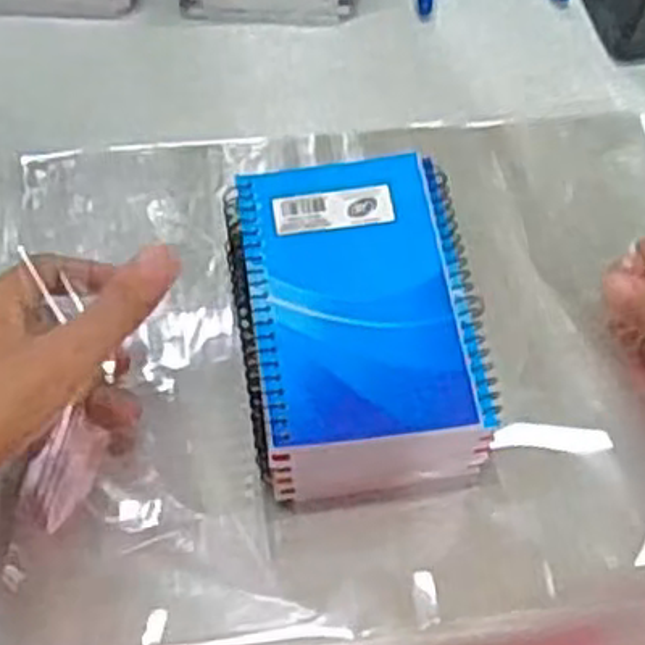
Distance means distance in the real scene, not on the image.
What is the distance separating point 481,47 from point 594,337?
0.186 meters

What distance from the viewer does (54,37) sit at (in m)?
0.549

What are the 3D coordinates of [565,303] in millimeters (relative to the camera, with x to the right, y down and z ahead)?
(114, -9, 483)

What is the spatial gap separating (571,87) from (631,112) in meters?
0.034

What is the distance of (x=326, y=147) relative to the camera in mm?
533

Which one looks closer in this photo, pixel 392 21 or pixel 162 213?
pixel 162 213

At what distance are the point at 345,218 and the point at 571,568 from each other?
0.579 ft

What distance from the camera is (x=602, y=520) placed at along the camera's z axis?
17.25 inches

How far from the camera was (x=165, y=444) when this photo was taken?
45.8 centimetres

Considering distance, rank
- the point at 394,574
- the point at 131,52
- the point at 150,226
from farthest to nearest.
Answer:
the point at 131,52 > the point at 150,226 > the point at 394,574

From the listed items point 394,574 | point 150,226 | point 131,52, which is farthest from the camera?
point 131,52

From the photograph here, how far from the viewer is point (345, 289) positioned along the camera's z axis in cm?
42.7

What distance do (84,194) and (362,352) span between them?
0.549 ft

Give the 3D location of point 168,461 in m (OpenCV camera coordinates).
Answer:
(-0.066, 0.060, 0.454)

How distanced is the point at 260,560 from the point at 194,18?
299 mm

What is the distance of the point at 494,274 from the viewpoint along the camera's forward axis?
1.624 ft

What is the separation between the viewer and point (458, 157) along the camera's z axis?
1.735 ft

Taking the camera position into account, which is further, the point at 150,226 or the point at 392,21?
the point at 392,21

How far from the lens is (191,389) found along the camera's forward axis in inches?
18.49

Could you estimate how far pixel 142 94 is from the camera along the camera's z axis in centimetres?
53.5

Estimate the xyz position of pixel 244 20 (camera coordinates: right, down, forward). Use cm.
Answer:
(-4.2, -16.5, 57.2)

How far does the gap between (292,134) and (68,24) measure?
0.445 feet

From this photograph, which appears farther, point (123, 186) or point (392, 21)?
point (392, 21)
